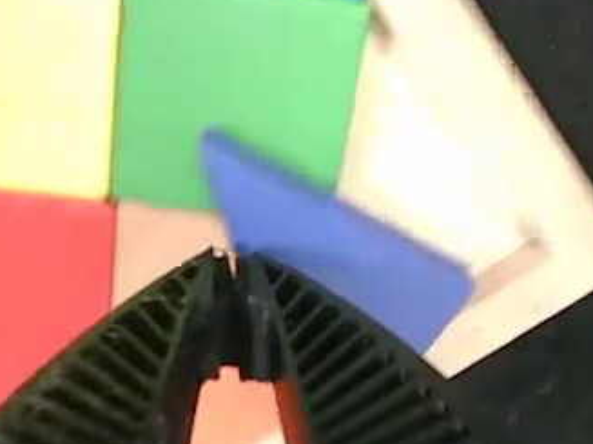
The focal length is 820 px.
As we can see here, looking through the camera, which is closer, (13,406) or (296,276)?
(13,406)

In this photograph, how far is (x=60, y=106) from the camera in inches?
5.05

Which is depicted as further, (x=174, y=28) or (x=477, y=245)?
(x=477, y=245)

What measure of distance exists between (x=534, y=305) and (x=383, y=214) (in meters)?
0.032

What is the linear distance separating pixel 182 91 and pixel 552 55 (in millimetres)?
59

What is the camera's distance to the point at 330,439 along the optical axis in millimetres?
93

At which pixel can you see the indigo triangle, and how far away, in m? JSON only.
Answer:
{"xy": [343, 254], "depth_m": 0.135}

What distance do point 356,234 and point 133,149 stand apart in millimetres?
38

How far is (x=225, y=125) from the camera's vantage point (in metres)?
0.129

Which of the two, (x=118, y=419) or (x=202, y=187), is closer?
(x=118, y=419)

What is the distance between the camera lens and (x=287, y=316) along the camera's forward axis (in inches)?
4.57

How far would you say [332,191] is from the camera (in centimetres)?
13.4

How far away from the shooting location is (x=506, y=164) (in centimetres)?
13.8

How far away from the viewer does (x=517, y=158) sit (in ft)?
0.450

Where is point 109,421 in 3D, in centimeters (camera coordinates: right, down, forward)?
(-2.1, 2.3, 9.5)

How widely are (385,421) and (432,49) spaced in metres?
0.060

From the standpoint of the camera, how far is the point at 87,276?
0.464 ft

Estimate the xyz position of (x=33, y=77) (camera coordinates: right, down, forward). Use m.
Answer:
(-0.041, -0.022, 0.126)
